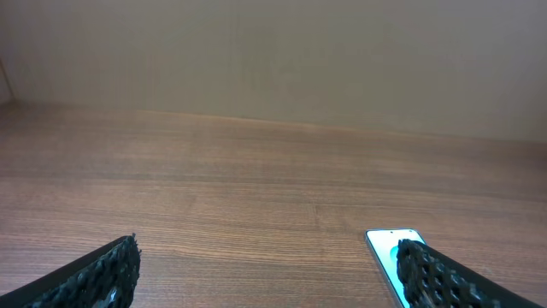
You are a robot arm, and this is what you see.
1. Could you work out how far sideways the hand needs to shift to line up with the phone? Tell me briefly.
Estimate: 0.129 meters to the right.
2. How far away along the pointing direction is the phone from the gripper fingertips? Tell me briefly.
0.179 meters in the pointing direction.
